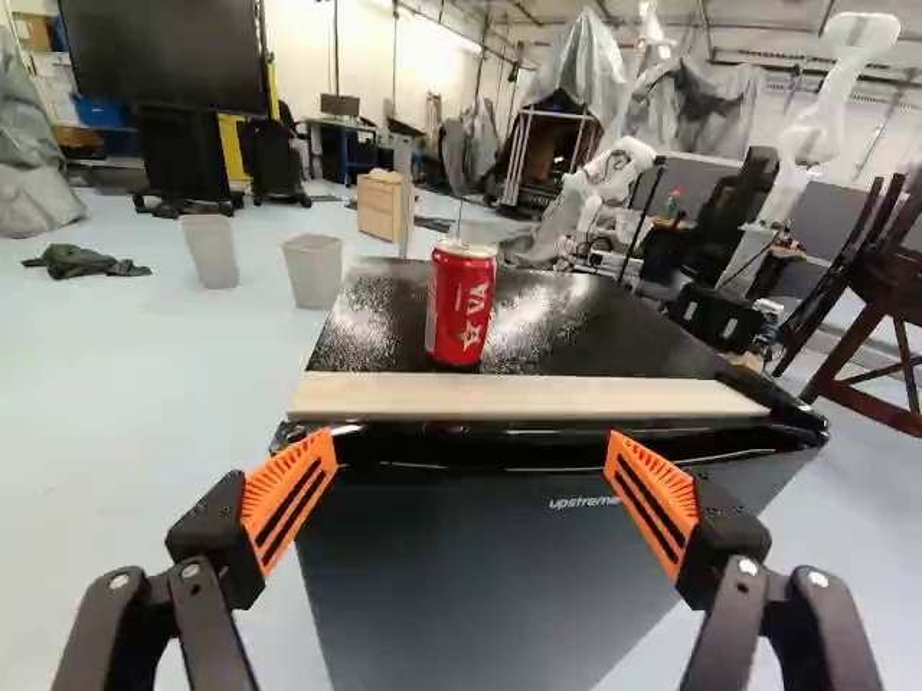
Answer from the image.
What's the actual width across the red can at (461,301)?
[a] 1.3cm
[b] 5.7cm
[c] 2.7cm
b
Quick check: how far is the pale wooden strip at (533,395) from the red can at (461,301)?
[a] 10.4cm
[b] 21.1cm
a
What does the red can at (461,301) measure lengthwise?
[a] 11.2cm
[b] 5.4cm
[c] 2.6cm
a
